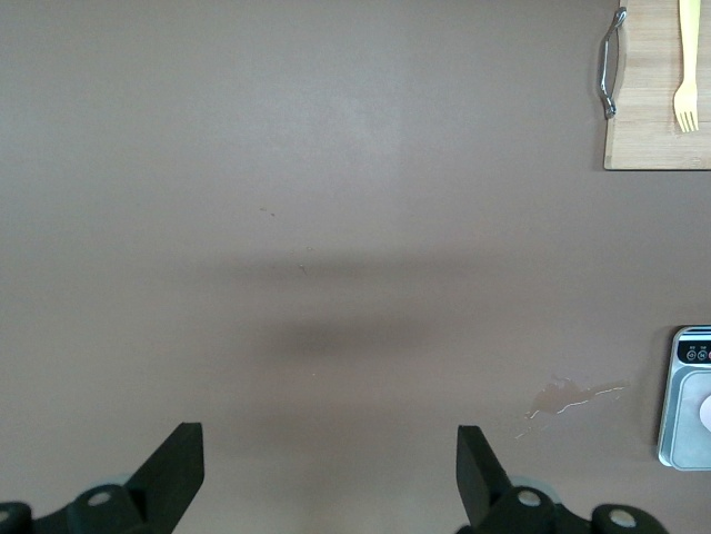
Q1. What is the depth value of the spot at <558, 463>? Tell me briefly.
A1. Around 61.0 centimetres.

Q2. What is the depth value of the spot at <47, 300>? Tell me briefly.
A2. Around 54.3 centimetres.

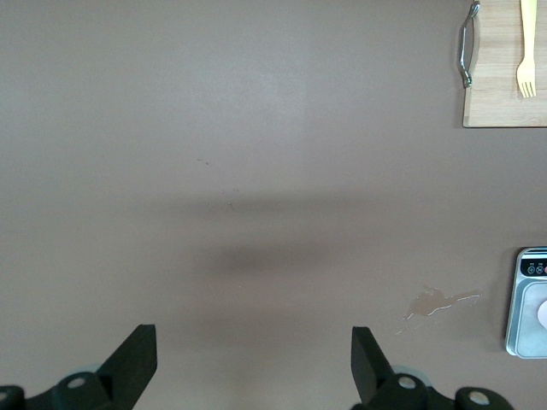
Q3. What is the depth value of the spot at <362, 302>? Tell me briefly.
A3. Around 58.2 centimetres.

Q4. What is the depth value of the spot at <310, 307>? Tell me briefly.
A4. Around 58.2 centimetres.

